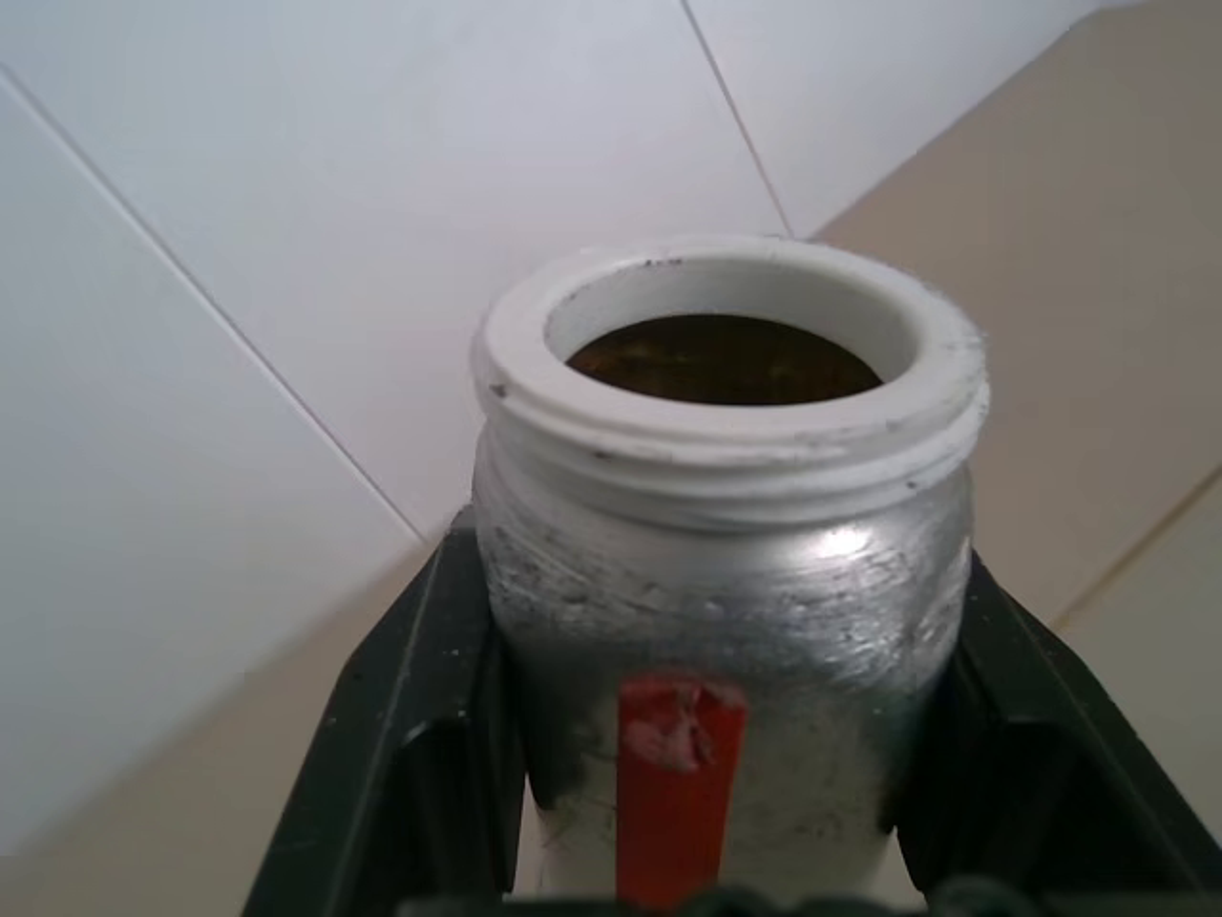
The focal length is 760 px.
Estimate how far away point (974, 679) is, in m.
0.063
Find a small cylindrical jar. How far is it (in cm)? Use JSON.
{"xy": [774, 553], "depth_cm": 5.4}
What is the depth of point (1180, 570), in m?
0.256
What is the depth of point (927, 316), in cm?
6.3
